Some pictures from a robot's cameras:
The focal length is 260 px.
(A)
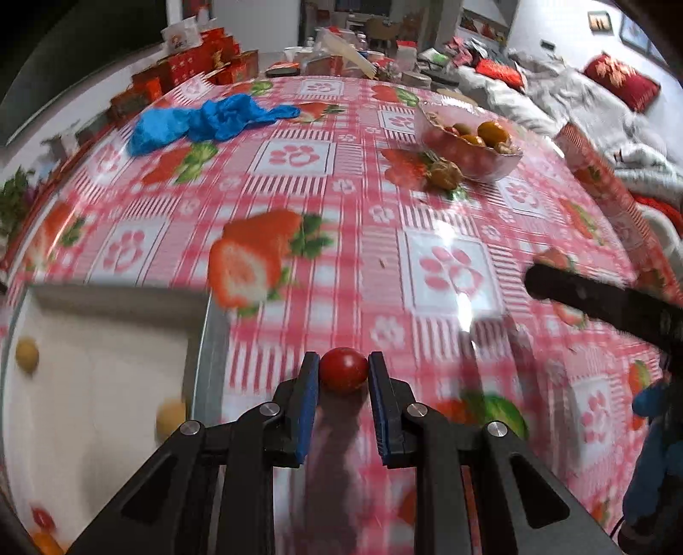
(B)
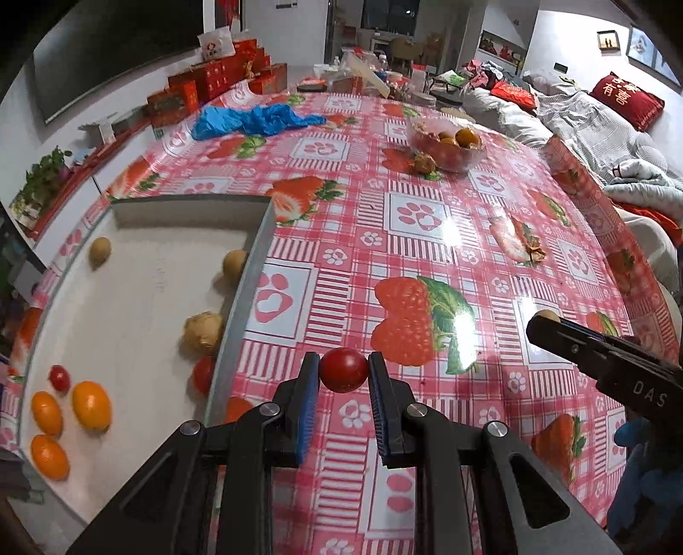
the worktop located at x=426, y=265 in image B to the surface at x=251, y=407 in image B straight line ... 18 centimetres
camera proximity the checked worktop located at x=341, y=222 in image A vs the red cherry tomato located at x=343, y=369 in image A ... The red cherry tomato
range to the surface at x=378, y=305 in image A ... 15 centimetres
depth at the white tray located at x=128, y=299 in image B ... 17 centimetres
